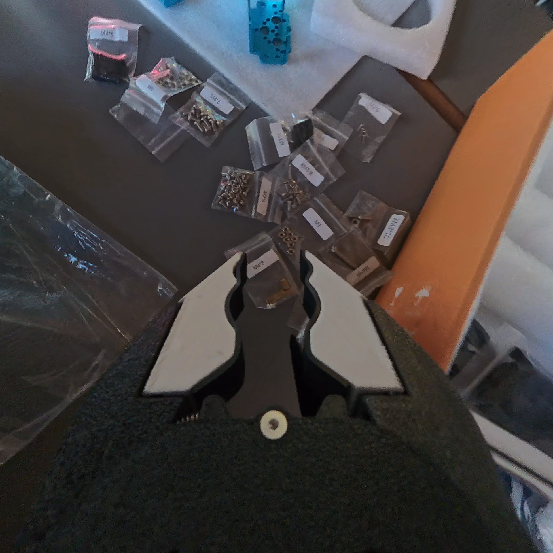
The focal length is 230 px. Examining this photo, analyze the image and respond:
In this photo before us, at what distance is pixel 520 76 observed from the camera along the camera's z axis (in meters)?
0.173

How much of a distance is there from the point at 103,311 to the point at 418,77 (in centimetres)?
34.9

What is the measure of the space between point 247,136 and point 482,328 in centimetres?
24.9

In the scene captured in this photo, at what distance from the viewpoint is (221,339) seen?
7.7 centimetres

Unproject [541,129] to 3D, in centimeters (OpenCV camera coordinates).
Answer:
(14.6, -8.1, 12.8)

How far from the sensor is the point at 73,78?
0.191m

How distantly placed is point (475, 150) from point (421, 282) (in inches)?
4.63

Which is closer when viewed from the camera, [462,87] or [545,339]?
[545,339]

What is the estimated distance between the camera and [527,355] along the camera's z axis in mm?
166

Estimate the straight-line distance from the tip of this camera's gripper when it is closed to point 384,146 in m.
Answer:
0.156

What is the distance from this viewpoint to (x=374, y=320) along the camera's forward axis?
8.4 cm

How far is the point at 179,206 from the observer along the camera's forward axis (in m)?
0.190

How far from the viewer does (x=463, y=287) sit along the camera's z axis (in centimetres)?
11.8

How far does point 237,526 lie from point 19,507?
242 mm

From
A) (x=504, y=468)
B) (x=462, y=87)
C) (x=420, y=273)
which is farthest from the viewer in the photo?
(x=462, y=87)

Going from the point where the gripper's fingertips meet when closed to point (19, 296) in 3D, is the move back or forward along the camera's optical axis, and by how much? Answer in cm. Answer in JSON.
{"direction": "forward", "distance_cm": 2.0}

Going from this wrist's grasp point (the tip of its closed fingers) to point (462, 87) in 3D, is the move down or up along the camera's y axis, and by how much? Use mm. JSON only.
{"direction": "up", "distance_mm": 170}

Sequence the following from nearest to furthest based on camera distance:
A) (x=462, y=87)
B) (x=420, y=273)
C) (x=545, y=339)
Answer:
(x=420, y=273) → (x=545, y=339) → (x=462, y=87)

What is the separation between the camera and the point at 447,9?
21.0 cm

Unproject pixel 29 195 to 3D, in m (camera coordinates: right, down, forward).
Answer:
(-0.191, -0.062, 0.180)

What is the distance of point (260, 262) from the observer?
0.616ft

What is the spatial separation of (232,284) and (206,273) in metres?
0.092

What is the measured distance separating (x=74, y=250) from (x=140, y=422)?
18.3 cm

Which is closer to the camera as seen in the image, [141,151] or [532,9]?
[141,151]

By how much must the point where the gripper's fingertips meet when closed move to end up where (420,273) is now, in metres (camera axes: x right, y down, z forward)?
(0.098, 0.013, 0.004)

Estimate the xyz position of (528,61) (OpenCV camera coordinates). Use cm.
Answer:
(18.9, -16.1, 17.3)

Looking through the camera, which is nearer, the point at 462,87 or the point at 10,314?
the point at 10,314
